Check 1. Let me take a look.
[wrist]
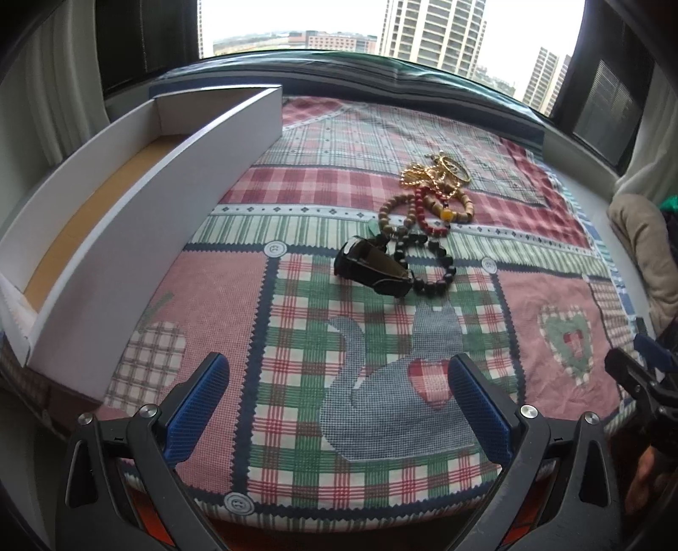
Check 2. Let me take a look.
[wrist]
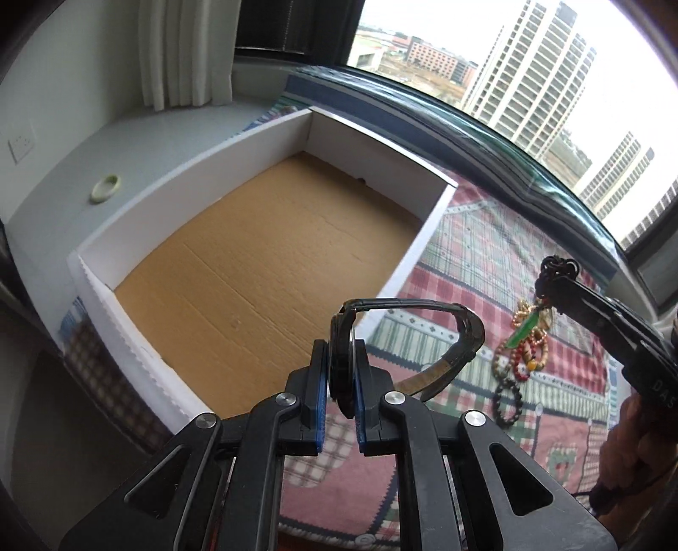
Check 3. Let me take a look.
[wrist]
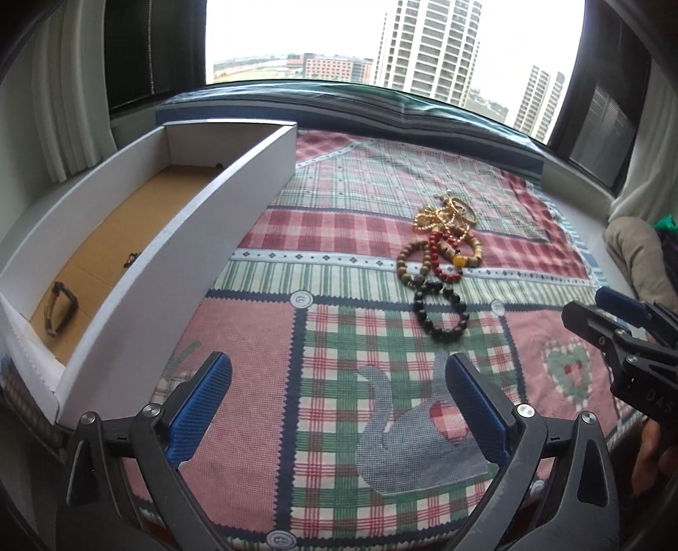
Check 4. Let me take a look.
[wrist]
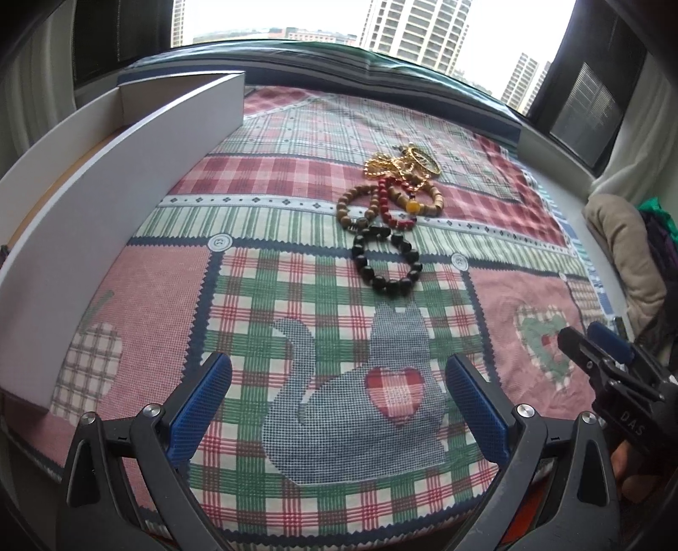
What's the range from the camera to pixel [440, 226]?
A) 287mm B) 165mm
A) 287mm
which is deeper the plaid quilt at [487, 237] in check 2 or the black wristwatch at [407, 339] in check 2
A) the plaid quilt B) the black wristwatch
A) the plaid quilt
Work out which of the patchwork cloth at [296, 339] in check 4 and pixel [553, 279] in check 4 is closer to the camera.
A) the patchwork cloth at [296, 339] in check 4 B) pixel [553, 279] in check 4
A) the patchwork cloth at [296, 339] in check 4
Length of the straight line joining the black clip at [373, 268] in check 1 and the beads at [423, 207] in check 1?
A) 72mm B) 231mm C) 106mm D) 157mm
D) 157mm
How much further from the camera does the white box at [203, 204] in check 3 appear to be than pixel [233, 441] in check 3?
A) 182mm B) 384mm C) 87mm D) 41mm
D) 41mm
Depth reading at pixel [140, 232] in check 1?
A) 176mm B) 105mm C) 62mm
A) 176mm
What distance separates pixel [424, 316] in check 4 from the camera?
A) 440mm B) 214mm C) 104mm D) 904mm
B) 214mm
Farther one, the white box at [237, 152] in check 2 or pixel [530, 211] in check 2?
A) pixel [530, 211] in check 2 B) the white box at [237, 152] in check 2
A) pixel [530, 211] in check 2
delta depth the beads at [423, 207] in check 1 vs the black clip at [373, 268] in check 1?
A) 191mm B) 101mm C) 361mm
B) 101mm
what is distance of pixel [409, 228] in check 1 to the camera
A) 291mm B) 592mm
A) 291mm
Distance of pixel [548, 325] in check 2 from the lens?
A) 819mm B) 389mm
B) 389mm
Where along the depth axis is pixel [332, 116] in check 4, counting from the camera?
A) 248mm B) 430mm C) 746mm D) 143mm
B) 430mm
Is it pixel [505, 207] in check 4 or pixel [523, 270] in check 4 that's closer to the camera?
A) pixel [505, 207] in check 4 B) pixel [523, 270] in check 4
B) pixel [523, 270] in check 4
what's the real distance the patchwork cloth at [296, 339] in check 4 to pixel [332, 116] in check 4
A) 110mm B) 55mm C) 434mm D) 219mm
C) 434mm
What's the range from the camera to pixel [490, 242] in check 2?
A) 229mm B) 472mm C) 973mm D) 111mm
B) 472mm
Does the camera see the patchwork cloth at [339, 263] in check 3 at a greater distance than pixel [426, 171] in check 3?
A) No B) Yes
A) No
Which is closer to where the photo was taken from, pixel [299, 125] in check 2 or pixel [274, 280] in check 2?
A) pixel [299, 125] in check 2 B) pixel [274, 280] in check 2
B) pixel [274, 280] in check 2
